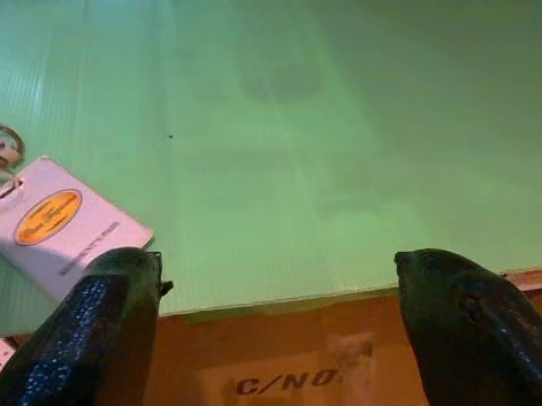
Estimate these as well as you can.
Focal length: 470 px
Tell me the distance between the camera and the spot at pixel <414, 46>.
Close to 14.2 in.
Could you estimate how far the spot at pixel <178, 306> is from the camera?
Maybe 7.5 in.
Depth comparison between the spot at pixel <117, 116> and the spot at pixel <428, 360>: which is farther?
The spot at pixel <117, 116>.
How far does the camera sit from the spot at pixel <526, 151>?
I'd estimate 11.2 in.
